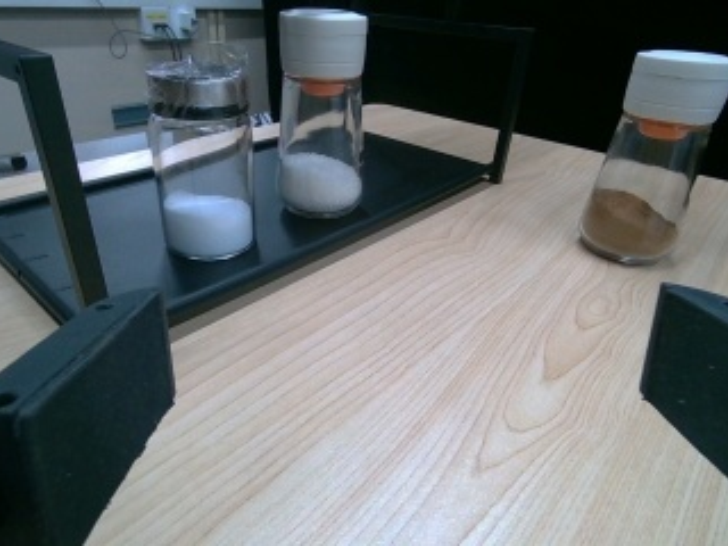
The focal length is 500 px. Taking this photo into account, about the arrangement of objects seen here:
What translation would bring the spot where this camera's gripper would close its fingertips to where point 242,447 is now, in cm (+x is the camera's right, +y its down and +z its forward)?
(-6.1, 6.9, 10.3)

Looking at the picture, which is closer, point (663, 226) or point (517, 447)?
point (517, 447)

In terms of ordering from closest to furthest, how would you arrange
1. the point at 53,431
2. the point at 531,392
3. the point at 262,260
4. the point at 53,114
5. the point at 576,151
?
the point at 53,431, the point at 53,114, the point at 531,392, the point at 262,260, the point at 576,151

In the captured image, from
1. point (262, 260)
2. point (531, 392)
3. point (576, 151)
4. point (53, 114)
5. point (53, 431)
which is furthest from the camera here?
point (576, 151)

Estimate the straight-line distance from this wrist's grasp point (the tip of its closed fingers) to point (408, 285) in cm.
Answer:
23.7

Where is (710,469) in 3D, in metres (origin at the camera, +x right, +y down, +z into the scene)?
(0.157, 0.089, 0.225)

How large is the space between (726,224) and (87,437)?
0.60 m

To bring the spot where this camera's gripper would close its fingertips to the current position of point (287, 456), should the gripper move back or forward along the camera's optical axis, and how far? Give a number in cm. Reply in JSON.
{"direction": "forward", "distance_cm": 10.2}

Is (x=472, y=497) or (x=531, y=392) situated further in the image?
(x=531, y=392)

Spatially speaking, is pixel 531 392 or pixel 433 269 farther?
pixel 433 269

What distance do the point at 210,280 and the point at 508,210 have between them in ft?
0.99

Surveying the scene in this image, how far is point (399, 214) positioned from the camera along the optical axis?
0.44m

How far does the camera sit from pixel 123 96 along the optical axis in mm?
1554

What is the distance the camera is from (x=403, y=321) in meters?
0.31

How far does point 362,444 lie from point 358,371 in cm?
4.8

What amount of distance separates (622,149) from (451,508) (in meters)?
0.31

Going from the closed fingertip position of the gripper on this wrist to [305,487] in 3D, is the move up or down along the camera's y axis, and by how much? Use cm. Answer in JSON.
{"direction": "down", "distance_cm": 8.2}

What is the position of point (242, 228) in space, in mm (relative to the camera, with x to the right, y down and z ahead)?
(-89, -32, 359)

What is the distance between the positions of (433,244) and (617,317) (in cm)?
14.6

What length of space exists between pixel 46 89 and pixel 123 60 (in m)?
1.55

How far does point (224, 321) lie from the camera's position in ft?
0.98

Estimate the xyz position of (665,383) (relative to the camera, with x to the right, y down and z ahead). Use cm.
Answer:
(5.3, 1.9, 8.7)

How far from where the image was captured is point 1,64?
0.20 metres

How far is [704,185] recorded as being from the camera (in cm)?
61.4

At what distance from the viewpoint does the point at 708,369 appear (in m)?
0.08

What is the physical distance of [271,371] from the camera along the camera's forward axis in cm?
26.1

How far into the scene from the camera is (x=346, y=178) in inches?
16.57
